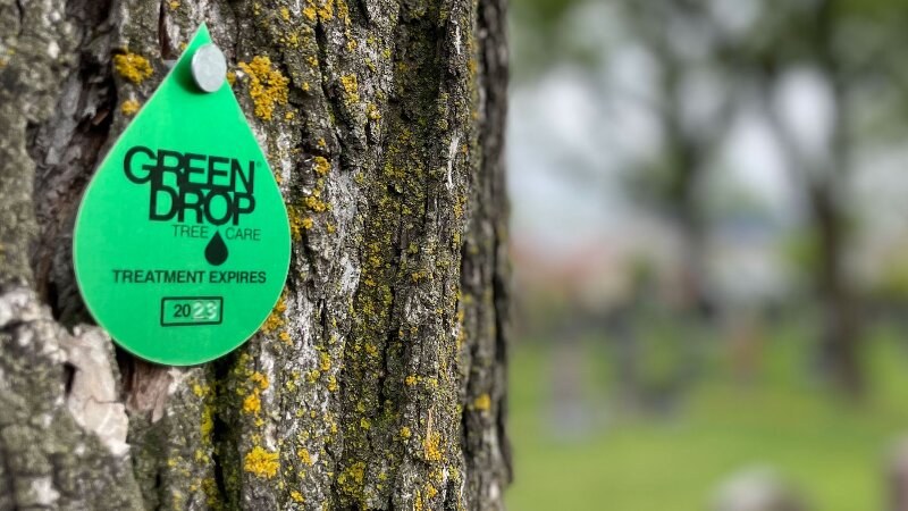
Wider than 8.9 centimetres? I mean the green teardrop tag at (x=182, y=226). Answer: Nope
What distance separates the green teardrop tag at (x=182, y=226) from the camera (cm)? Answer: 28.9 centimetres
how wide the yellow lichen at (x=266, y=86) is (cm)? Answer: 1.0 centimetres
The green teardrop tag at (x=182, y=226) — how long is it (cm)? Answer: 8.1 centimetres
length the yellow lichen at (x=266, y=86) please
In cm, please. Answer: 1.7 centimetres
